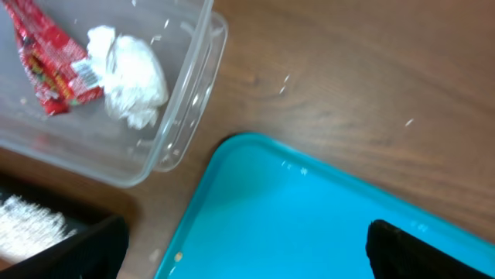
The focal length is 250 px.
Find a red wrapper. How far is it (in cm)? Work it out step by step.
Position in the image: (63, 77)
Edges: (21, 62), (71, 39)
Size in pixels = √((71 - 21)² + (62 - 39)²) = 55 px
Physical size ≈ 5.4 cm
Distance = focal length × physical size / size in pixels = 250 × 5.4 / 55 = 24.5 cm
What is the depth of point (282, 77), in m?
0.302
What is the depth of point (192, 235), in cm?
30.4
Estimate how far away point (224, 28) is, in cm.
29.2
